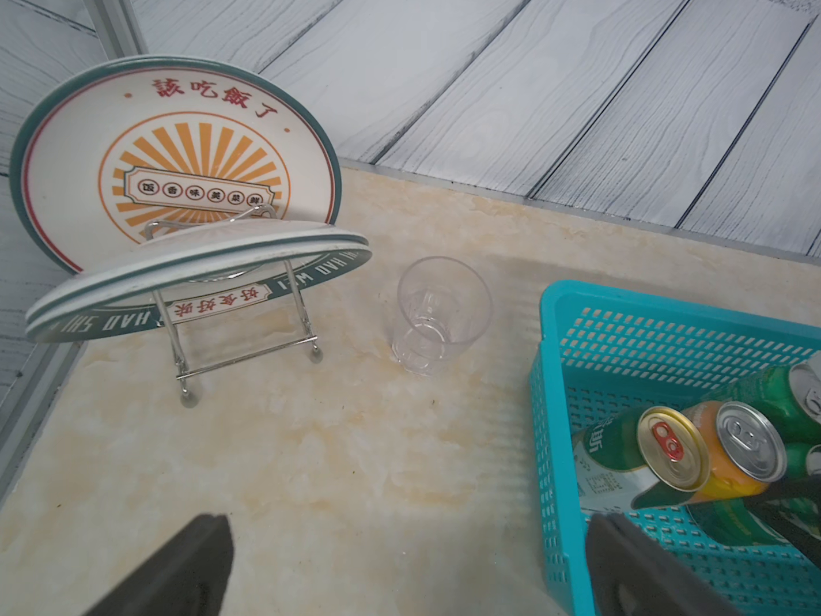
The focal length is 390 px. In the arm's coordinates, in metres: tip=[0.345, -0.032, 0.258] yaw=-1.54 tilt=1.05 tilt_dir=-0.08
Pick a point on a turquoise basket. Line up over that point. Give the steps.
Turquoise basket: pixel (632, 348)
Going straight down, the gripper lands at: (335, 551)
Error right in the image: about 0.268 m
Error up in the image: about 0.156 m
Image right, in the arm's axes = (cos(yaw), sin(yaw)) = (cos(-1.54), sin(-1.54)) = (0.031, -1.000)
Image up, in the arm's axes = (-sin(yaw), cos(yaw)) = (1.000, 0.031)
Move = error right * image right + error up * image up = 0.268 * (0.031, -1.000) + 0.156 * (1.000, 0.031) = (0.164, -0.263) m
Goal = tip + move = (0.345, -0.032) + (0.164, -0.263) = (0.509, -0.295) m
Length of the move = sqrt(0.164^2 + (-0.263)^2) = 0.310 m
Already lined up (within 0.02 m)? 0.310 >= 0.02, so no
